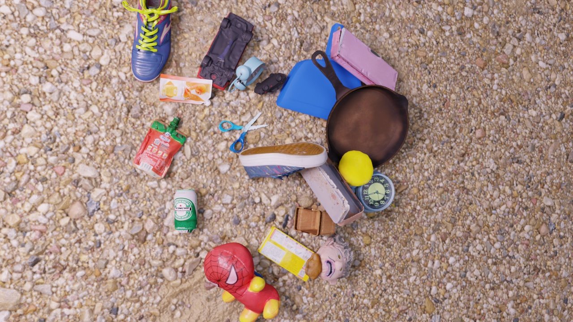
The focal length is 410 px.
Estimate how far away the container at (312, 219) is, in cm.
104.3
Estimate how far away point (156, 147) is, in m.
0.955
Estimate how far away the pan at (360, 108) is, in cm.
105.6
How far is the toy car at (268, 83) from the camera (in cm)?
105.6
